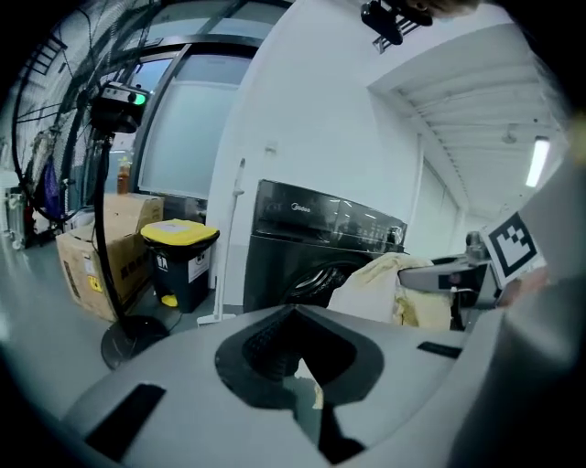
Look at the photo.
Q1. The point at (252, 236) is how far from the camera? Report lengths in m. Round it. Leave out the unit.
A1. 0.32

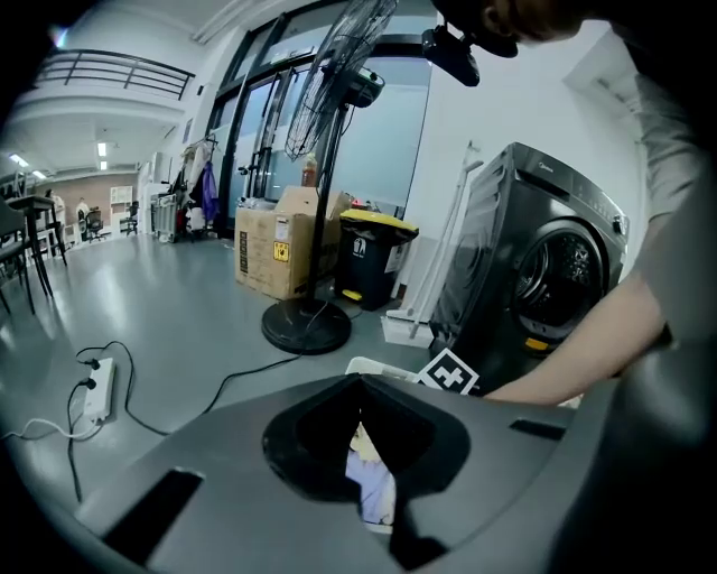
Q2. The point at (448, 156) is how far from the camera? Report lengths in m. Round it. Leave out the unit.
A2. 0.87

